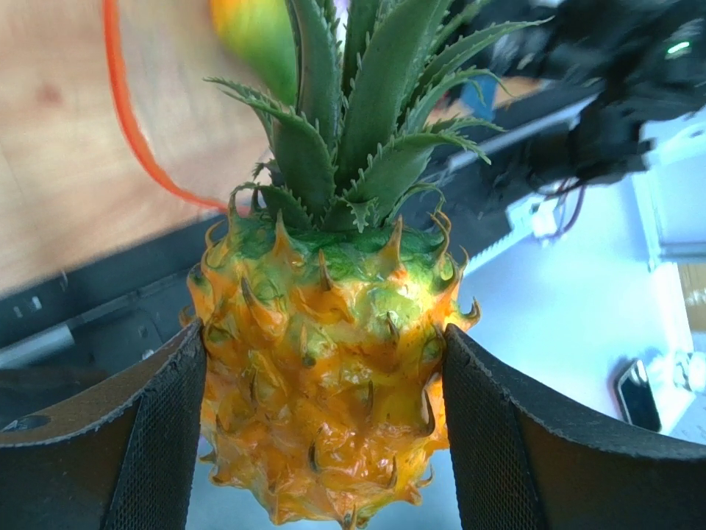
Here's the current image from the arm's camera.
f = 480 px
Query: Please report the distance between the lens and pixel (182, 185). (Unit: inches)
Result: Roughly 15.1 inches.
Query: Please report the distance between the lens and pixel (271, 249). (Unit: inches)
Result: Roughly 4.9 inches.
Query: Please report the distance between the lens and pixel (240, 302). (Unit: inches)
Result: Roughly 4.8 inches.
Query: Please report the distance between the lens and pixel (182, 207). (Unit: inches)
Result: Roughly 15.1 inches.
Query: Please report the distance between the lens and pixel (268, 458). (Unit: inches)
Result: Roughly 5.0 inches.
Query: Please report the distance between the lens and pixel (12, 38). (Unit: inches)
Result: Roughly 12.5 inches.
